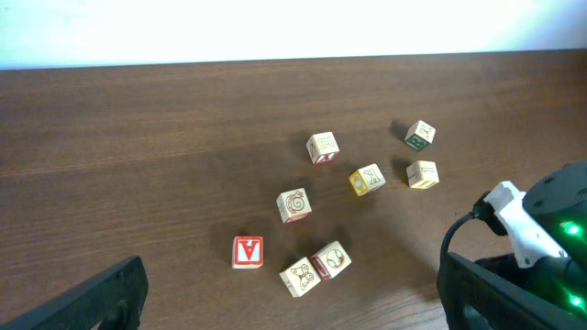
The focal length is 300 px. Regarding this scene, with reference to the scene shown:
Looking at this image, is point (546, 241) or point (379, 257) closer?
point (546, 241)

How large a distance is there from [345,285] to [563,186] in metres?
0.237

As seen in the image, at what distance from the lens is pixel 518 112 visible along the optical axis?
0.588 metres

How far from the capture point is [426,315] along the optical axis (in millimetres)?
365

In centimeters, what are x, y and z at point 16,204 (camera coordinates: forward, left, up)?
(30.8, 28.9, -4.1)

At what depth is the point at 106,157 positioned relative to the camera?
1.153 ft

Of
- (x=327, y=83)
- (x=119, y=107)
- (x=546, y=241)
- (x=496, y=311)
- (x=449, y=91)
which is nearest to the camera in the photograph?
(x=496, y=311)

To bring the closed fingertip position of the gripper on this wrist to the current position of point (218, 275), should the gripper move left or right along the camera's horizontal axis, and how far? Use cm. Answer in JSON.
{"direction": "left", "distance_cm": 8.2}

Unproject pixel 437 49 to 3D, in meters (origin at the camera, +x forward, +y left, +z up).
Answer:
(0.590, -0.288, 0.234)

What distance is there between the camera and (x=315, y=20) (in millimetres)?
441

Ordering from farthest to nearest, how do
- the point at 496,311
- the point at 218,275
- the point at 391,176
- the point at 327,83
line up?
1. the point at 327,83
2. the point at 391,176
3. the point at 218,275
4. the point at 496,311

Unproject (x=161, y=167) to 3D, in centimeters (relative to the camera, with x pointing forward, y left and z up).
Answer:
(36.3, 16.1, -0.2)

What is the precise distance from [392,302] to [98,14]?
0.489 metres

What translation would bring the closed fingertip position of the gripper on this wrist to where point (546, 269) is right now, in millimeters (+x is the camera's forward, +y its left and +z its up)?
(147, -209, -52)

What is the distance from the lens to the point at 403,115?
1.650ft

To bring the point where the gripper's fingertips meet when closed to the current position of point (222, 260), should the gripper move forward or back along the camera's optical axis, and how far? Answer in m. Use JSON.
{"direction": "forward", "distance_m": 0.239}

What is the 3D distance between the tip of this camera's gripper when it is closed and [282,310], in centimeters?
26.5

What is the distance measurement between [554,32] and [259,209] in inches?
30.51

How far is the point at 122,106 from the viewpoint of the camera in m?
0.383

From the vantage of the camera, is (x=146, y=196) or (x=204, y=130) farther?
(x=204, y=130)

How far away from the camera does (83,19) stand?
0.343m

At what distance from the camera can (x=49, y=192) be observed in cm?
32.1

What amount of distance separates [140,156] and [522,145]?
0.640 metres

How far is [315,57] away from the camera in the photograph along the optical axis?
51.0 cm

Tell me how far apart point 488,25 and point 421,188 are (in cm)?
37.4

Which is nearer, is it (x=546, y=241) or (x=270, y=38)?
(x=546, y=241)

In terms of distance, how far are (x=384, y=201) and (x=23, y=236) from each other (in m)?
0.421
